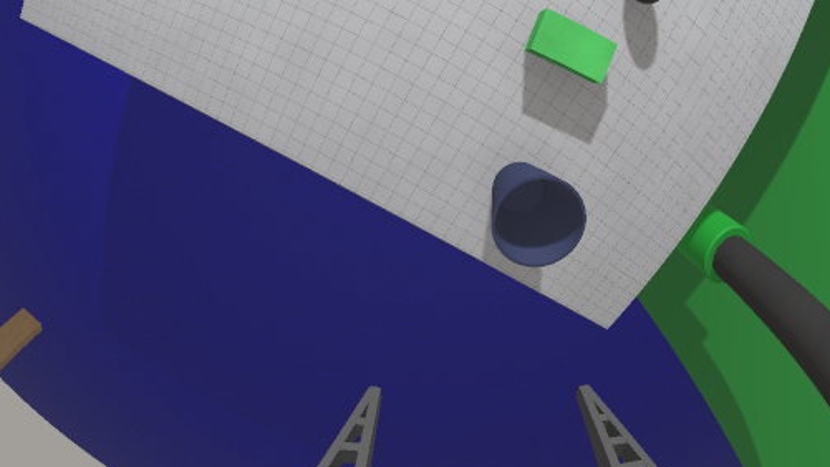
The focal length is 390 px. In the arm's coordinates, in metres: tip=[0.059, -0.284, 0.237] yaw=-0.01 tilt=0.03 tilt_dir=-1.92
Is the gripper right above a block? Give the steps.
Block: pixel (570, 45)
Going straight down, the gripper lands at: (456, 163)
Error right in the picture ≈ 0.109 m
Error up in the picture ≈ 0.134 m
Picture right, in the arm's axes = (cos(yaw), sin(yaw)) = (cos(-0.01), sin(-0.01)) = (1.000, -0.010)
Picture up, in the arm's axes = (-sin(yaw), cos(yaw)) = (0.010, 1.000)
Move = error right × picture right + error up × picture up = 0.109 × (1.000, -0.010) + 0.134 × (0.010, 1.000) = (0.110, 0.133) m
Goal = tip + move = (0.059, -0.284) + (0.110, 0.133) = (0.169, -0.151) m
Distance to move = √(0.110² + 0.133²) = 0.173 m
Lined up (within 0.02 m)? 0.173 ≥ 0.02, so no
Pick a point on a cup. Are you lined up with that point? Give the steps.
Cup: pixel (535, 216)
Going straight down, the gripper lands at: (456, 163)
Error right in the picture ≈ 0.090 m
Error up in the picture ≈ -0.050 m
Picture right, in the arm's axes = (cos(yaw), sin(yaw)) = (cos(-0.01), sin(-0.01)) = (1.000, -0.010)
Picture up, in the arm's axes = (-sin(yaw), cos(yaw)) = (0.010, 1.000)
Move = error right × picture right + error up × picture up = 0.090 × (1.000, -0.010) + (-0.050) × (0.010, 1.000) = (0.089, -0.051) m
Goal = tip + move = (0.059, -0.284) + (0.089, -0.051) = (0.148, -0.335) m
Distance to move = √(0.089² + (-0.051)²) = 0.103 m
Lined up (within 0.02 m)? 0.103 ≥ 0.02, so no
